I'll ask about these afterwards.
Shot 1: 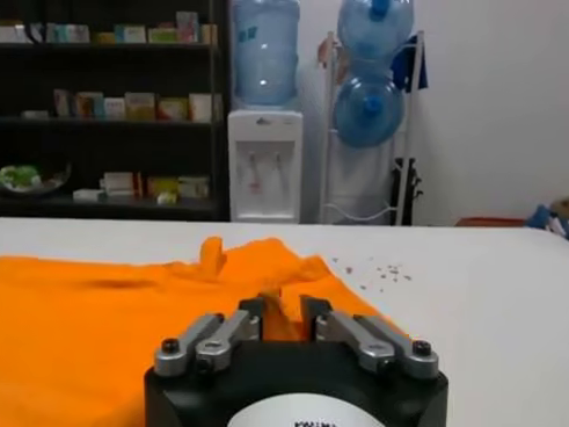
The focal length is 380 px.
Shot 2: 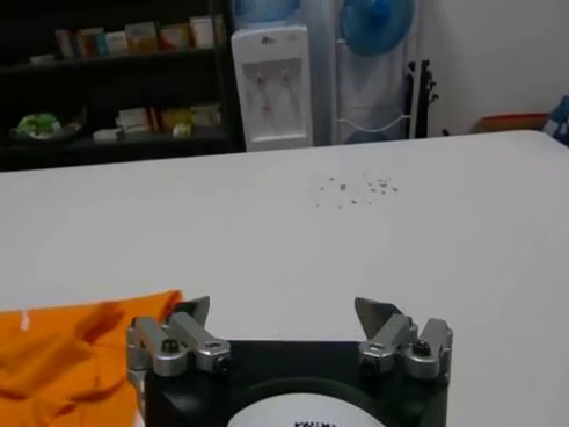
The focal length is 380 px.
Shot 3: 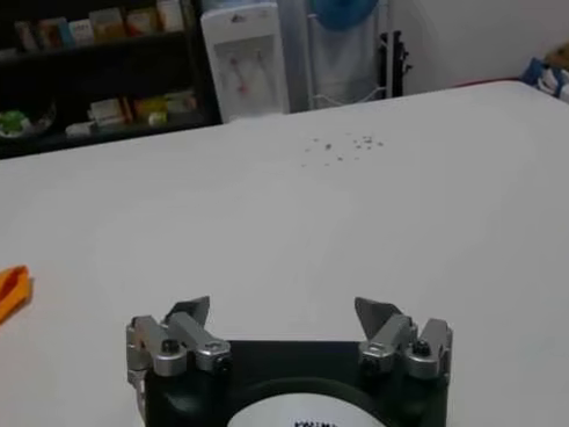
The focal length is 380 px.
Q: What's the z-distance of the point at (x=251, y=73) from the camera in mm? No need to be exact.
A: 1556mm.
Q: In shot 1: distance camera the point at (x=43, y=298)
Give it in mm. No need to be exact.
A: 392mm.
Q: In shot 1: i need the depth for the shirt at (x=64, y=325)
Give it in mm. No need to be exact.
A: 351mm.
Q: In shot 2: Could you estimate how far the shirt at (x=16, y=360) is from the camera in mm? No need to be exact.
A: 312mm.
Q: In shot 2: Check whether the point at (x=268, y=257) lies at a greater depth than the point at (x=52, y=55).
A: Nope.
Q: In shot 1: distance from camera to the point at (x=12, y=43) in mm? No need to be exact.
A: 1508mm.
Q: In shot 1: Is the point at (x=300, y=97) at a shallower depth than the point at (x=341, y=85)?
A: Nope.
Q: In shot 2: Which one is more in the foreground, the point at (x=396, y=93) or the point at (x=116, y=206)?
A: The point at (x=116, y=206).
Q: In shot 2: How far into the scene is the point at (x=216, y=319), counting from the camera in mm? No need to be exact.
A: 348mm.
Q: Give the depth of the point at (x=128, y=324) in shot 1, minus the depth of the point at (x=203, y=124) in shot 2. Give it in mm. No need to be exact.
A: -1523mm.
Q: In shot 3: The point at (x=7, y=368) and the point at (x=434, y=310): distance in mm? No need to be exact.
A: 330mm.
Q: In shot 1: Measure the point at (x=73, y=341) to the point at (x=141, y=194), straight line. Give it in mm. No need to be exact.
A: 1646mm.
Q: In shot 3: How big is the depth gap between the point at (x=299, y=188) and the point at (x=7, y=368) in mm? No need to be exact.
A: 168mm.
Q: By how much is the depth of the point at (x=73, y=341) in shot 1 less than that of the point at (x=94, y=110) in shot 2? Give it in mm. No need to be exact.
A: 1669mm.
